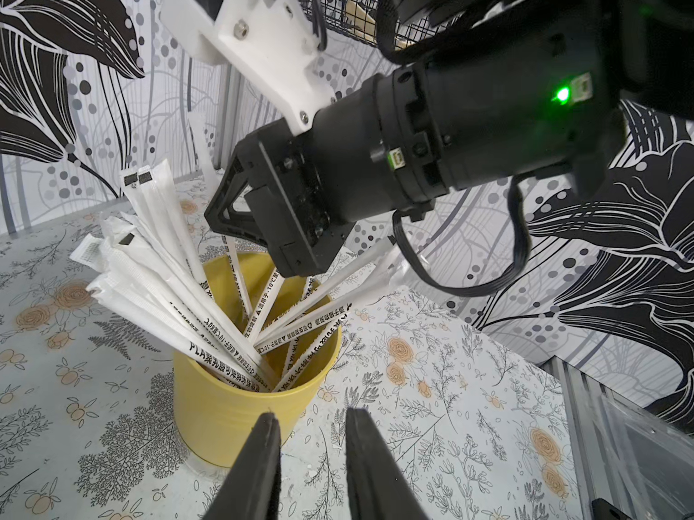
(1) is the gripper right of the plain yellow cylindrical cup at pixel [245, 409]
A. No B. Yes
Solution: B. Yes
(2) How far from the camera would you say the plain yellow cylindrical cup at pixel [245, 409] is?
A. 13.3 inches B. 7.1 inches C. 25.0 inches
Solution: B. 7.1 inches
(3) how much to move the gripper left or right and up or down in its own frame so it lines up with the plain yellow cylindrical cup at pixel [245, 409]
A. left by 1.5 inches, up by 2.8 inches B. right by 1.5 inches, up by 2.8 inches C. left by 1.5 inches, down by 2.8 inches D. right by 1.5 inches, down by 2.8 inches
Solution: C. left by 1.5 inches, down by 2.8 inches
